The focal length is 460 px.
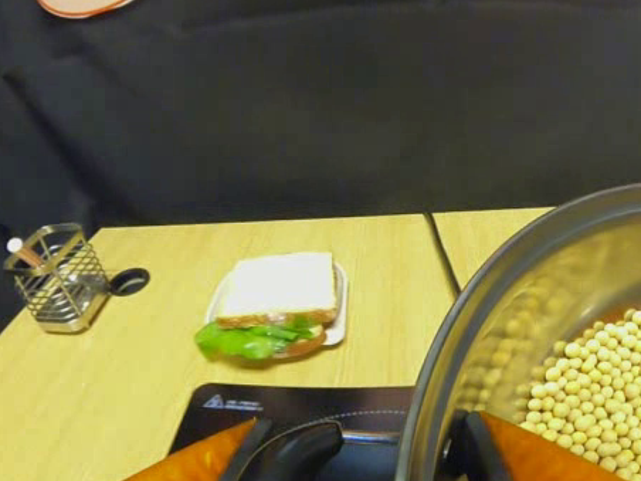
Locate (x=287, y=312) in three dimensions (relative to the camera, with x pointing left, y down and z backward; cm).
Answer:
(2.9, 7.1, -38.7)

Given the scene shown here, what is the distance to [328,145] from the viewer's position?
0.60 m

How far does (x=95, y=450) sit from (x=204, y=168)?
0.47m

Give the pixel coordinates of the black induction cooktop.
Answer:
(285,400)

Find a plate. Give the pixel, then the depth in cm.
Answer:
(338, 324), 40.9 cm

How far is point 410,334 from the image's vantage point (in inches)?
15.57

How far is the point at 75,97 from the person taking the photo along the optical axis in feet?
1.96

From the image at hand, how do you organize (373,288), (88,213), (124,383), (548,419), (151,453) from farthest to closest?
(88,213) → (373,288) → (124,383) → (151,453) → (548,419)

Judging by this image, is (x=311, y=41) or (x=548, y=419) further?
(x=311, y=41)

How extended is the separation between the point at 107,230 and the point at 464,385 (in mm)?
671

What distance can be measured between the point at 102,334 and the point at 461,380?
0.43m

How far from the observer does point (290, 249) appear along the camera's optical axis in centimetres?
55.4

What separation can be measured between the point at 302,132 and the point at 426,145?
0.17 meters

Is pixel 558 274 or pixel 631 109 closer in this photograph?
pixel 558 274

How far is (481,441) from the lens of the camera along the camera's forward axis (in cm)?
11.4

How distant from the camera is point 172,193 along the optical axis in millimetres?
697

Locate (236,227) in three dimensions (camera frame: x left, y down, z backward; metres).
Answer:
(0.117, -0.019, -0.621)

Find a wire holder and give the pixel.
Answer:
[60, 277]

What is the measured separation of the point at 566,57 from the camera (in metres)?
0.46

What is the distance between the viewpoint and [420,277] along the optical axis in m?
0.47
